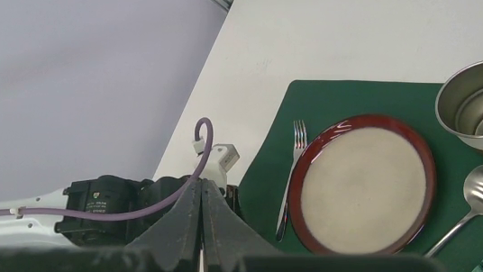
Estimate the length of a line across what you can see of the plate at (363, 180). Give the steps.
Actual span ≈ 19.5 cm
Edge pixels: (290, 184), (435, 184)
Span in pixels = 435 − 290 = 145 px
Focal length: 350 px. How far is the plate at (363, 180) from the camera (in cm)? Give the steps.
Distance = focal length × actual span / span in pixels = 350 × 19.5 / 145 = 47.1 cm
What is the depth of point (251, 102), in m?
0.730
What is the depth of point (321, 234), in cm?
46.7
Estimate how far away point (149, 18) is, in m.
0.955
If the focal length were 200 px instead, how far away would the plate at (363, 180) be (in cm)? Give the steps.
Distance = focal length × actual span / span in pixels = 200 × 19.5 / 145 = 26.9 cm
